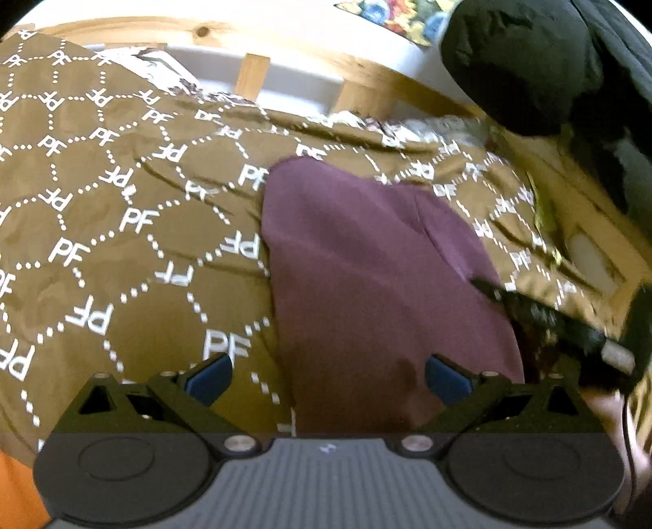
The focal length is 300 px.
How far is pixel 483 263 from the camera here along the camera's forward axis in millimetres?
270

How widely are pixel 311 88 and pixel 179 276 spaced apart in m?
0.462

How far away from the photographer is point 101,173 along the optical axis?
0.232 meters

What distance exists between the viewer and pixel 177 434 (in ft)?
0.187

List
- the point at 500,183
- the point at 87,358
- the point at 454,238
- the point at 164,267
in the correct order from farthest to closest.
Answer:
the point at 500,183
the point at 454,238
the point at 164,267
the point at 87,358

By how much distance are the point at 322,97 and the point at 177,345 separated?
20.56 inches

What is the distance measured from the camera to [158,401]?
75mm

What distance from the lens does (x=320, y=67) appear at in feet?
1.417

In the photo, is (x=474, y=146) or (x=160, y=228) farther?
(x=474, y=146)

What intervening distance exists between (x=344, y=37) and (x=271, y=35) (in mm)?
161

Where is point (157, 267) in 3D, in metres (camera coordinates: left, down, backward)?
(0.133, -0.012, -0.209)

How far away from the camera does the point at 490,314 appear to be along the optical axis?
8.55 inches

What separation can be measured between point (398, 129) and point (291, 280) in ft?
1.283

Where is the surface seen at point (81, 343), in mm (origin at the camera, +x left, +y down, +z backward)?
(159, 39, -143)

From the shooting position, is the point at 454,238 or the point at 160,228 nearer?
the point at 160,228

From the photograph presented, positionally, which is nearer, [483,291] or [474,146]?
[483,291]

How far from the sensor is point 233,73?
415 millimetres

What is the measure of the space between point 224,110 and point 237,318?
29.5 cm

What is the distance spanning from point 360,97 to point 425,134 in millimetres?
147

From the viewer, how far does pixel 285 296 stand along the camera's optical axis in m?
0.207

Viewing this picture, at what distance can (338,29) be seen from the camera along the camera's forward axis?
43.0 cm

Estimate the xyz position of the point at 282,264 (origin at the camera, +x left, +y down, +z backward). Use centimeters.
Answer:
(3.5, -1.4, -22.7)

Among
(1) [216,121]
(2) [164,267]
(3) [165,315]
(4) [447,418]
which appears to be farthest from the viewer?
(1) [216,121]
